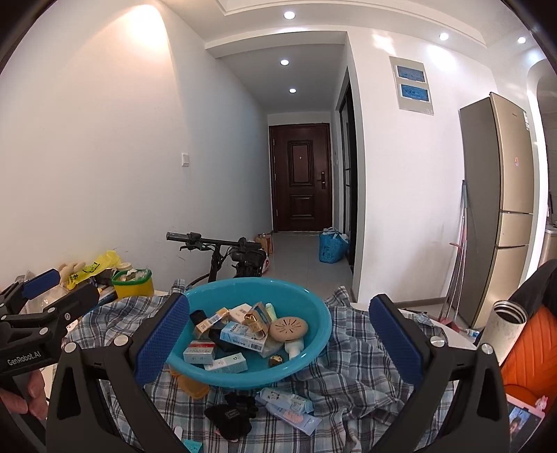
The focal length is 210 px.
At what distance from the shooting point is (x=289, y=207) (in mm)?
4304

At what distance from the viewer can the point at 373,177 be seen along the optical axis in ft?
4.624

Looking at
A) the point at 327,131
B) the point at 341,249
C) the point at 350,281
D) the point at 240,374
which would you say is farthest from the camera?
the point at 327,131

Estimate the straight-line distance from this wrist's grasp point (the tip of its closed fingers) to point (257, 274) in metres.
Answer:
1.524

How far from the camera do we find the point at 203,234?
5.522ft

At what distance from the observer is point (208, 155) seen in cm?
169.6

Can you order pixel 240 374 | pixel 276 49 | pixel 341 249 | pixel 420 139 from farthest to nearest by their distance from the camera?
1. pixel 341 249
2. pixel 276 49
3. pixel 420 139
4. pixel 240 374

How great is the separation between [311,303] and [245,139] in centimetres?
268.2

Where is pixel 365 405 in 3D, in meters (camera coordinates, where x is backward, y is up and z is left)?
(-0.225, -0.262, -0.134)

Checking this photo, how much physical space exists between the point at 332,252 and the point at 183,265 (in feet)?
6.313

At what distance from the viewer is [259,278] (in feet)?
1.824

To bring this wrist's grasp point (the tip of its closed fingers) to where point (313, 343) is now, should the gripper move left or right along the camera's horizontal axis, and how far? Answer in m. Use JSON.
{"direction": "right", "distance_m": 0.056}

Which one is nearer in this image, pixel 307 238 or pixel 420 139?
pixel 420 139

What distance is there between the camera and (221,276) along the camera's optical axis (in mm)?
2012

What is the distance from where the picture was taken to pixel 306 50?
153.9cm

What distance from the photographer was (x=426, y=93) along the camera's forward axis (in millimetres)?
1119

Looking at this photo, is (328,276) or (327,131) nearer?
(328,276)

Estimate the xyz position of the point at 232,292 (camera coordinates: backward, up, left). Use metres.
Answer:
(-0.535, -0.154, 0.117)

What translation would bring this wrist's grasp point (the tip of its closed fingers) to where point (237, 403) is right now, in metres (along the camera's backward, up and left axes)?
(-0.119, -0.225, 0.062)

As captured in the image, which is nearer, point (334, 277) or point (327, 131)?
point (334, 277)

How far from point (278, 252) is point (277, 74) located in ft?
8.402

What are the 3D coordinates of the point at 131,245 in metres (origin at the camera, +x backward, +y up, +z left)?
(-0.906, -0.062, 0.741)

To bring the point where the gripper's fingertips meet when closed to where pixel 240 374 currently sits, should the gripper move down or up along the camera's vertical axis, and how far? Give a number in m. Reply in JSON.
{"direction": "down", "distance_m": 0.155}

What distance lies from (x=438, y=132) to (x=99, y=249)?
7.469ft

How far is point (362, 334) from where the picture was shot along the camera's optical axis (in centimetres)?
42.2

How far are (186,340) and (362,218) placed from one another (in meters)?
1.516

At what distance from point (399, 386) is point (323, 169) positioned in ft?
13.437
